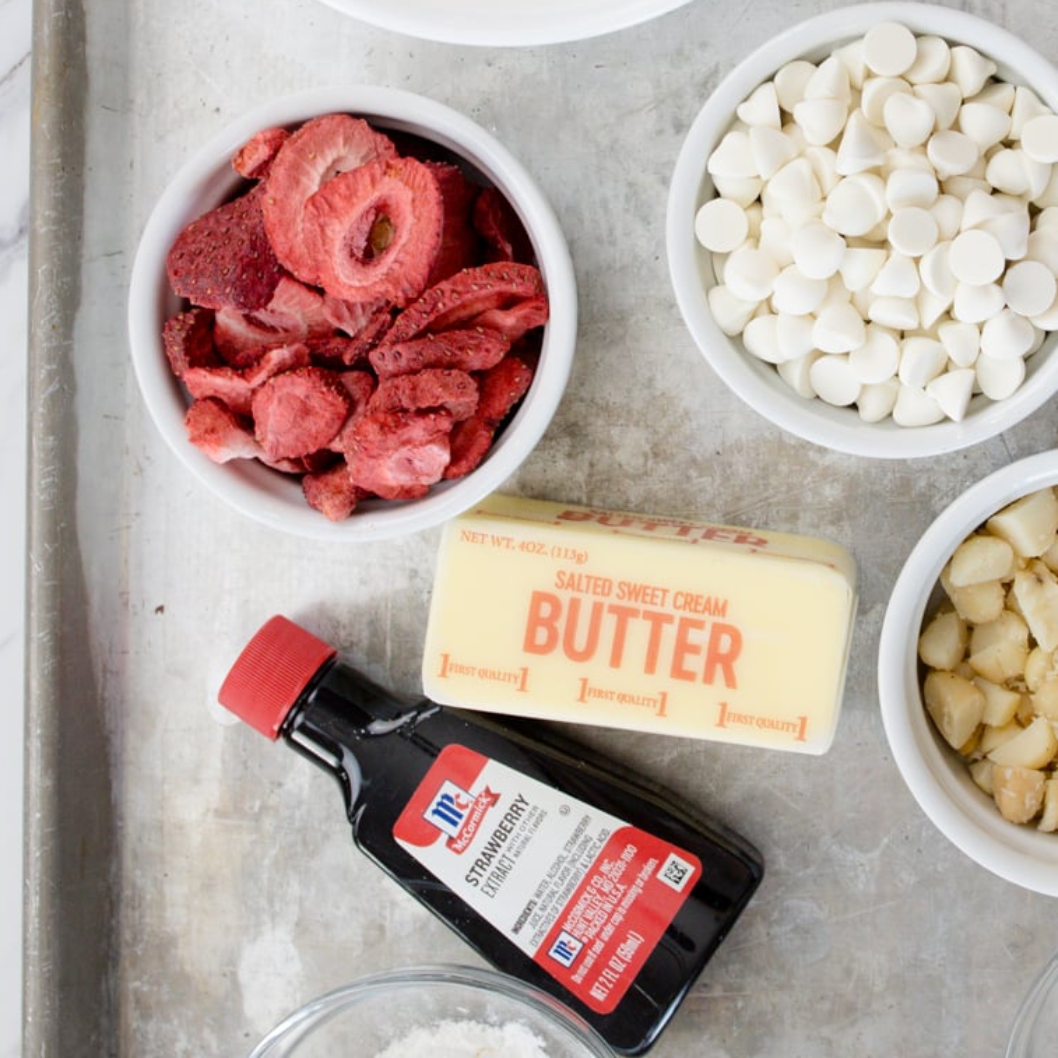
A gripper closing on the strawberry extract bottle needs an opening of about 4.4 cm.
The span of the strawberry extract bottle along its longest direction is 11.2 cm.
